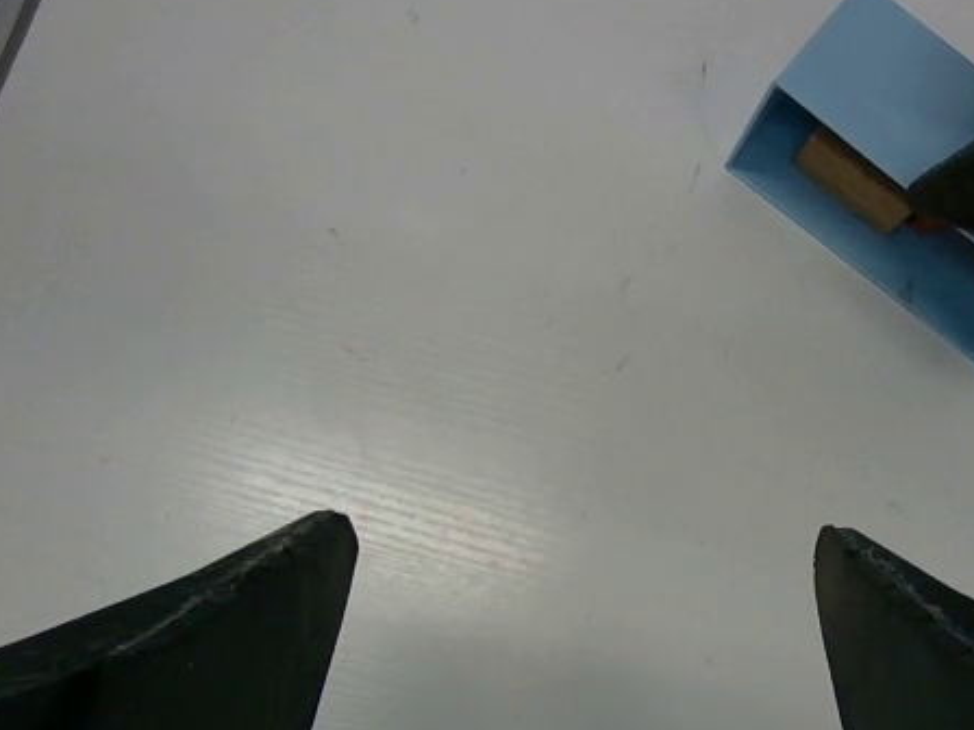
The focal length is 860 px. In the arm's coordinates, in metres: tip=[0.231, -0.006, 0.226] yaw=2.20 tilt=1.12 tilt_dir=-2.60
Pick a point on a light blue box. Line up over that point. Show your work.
Light blue box: pixel (877, 79)
Spot straight below the gripper: (506, 599)
Gap right in the picture ≈ 0.139 m
Gap up in the picture ≈ 0.206 m
Picture right, in the arm's axes = (cos(yaw), sin(yaw)) = (cos(2.20), sin(2.20)) = (-0.589, 0.808)
Picture up, in the arm's axes = (-sin(yaw), cos(yaw)) = (-0.808, -0.589)
Move = gap right × picture right + gap up × picture up = 0.139 × (-0.589, 0.808) + 0.206 × (-0.808, -0.589) = (-0.248, -0.009) m
New position = tip + move = (0.231, -0.006) + (-0.248, -0.009) = (-0.017, -0.015) m
Distance to move = √((-0.248)² + (-0.009)²) = 0.248 m
Lined up already (within 0.02 m)? 0.248 ≥ 0.02, so no
